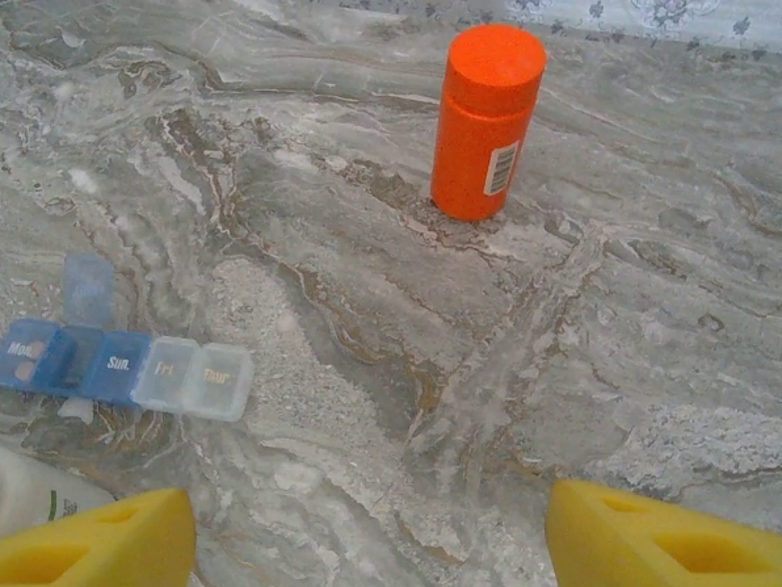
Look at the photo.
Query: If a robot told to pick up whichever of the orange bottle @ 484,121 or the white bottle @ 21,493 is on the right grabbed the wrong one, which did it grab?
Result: the white bottle
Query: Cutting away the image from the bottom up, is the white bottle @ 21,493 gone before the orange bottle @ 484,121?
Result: yes
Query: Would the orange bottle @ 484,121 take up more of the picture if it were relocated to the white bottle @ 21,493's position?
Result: yes
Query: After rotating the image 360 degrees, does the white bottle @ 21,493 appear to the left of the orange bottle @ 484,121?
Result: yes
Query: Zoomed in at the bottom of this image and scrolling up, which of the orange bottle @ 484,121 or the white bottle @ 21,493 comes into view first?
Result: the white bottle
